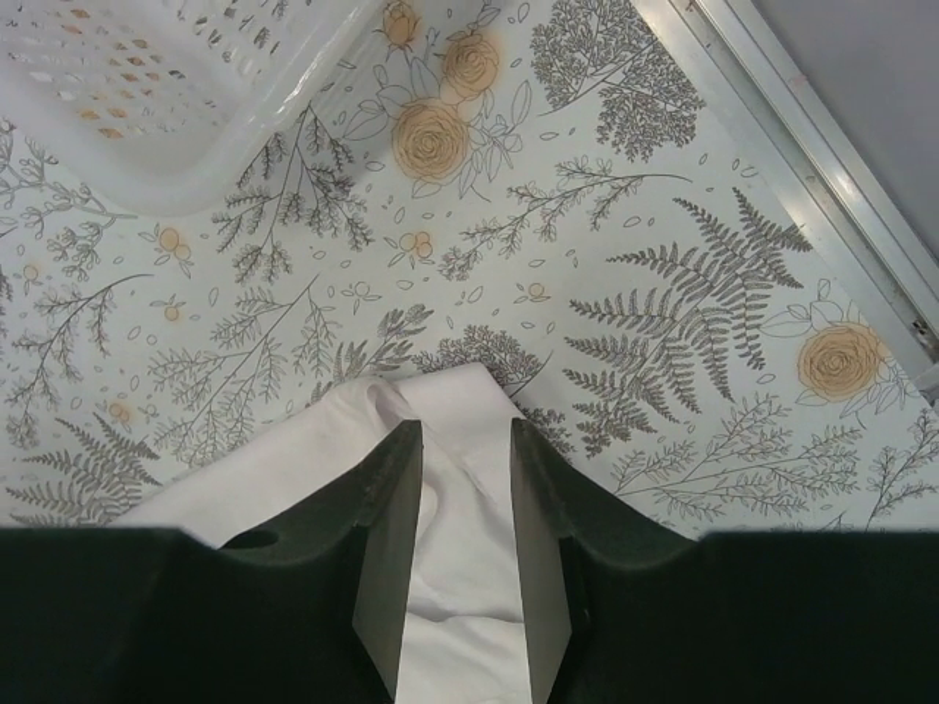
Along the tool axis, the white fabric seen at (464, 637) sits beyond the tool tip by 0.018 metres.
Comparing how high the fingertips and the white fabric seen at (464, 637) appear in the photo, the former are higher.
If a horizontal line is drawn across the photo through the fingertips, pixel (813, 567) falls below it.
